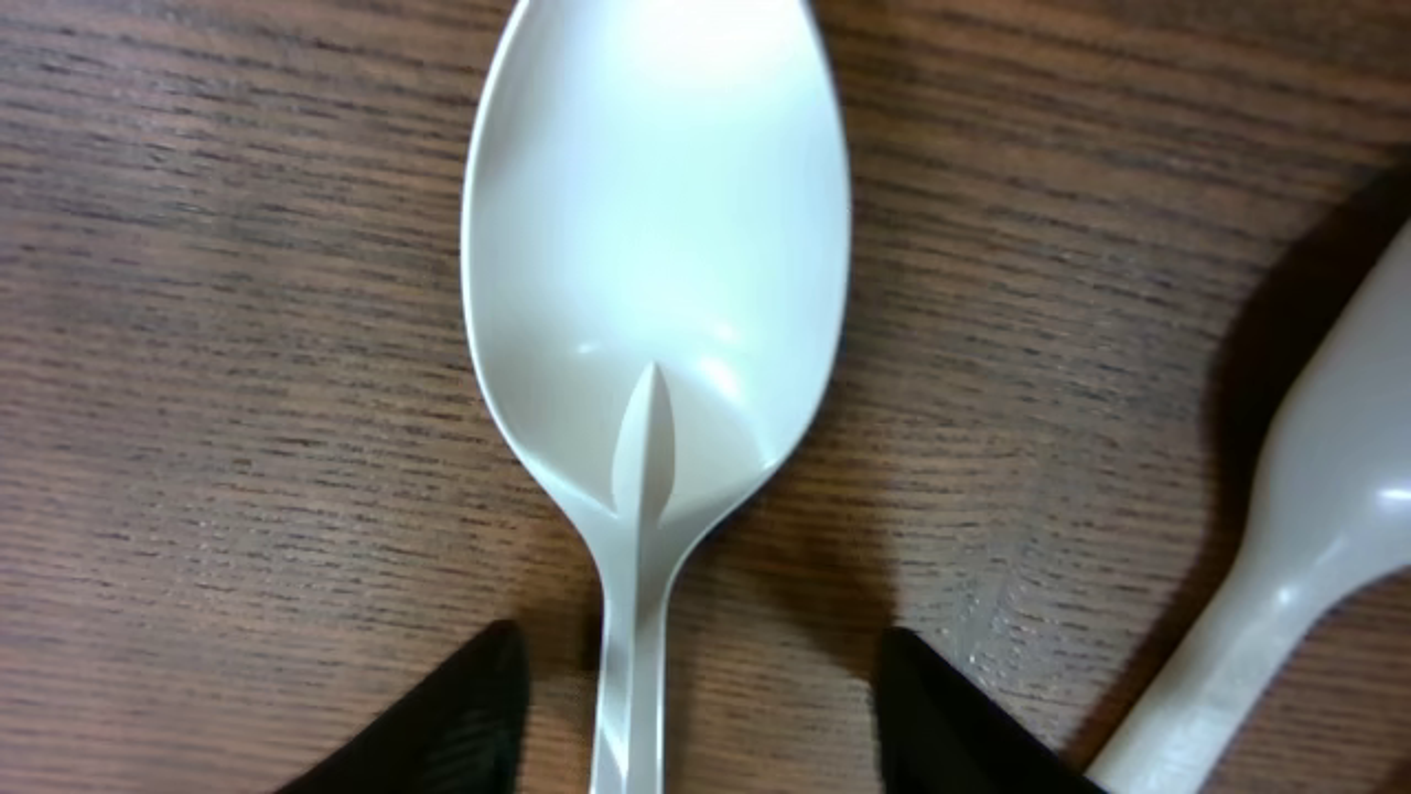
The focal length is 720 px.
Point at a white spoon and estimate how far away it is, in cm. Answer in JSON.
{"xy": [658, 221], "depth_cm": 7.4}
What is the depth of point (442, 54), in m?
0.073
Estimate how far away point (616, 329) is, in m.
0.078
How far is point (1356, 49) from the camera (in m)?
0.073
